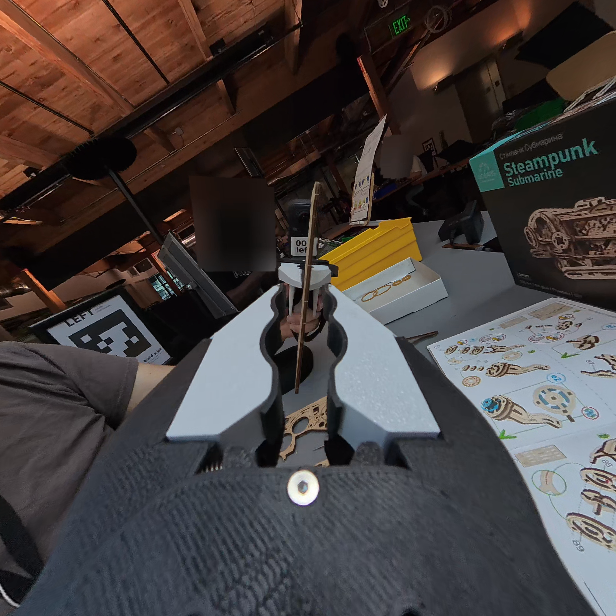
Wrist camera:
**Which lies at the greater depth: the kit box at 550,216 or the open instruction booklet at 533,400?**
the kit box

**Which lies at the greater depth: the spot at 212,81 or the spot at 78,420?**
the spot at 212,81

**Which lies at the greater depth: the spot at 613,160 or the spot at 555,96?**
the spot at 555,96

**Which lies at the greater depth: the spot at 240,156 or the spot at 568,132?**
the spot at 240,156

**The spot at 43,378 is how far from the camera? Round it.**
0.36 m

**Find the real distance, not the image one, between the open instruction booklet at 533,400 and the kit box at 550,216. Round it.**
0.17 m

**Distance between the spot at 568,132 and the spot at 555,96 please
Round it.**
3.25 m

